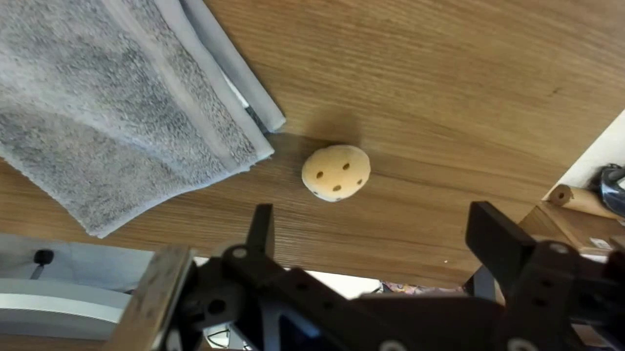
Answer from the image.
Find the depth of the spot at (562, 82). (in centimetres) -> approx. 26.9 cm
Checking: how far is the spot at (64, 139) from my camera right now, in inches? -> approx. 9.7 in
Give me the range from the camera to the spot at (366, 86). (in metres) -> approx. 0.262 m
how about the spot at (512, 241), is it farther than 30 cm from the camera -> no
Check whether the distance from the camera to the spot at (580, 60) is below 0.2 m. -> no
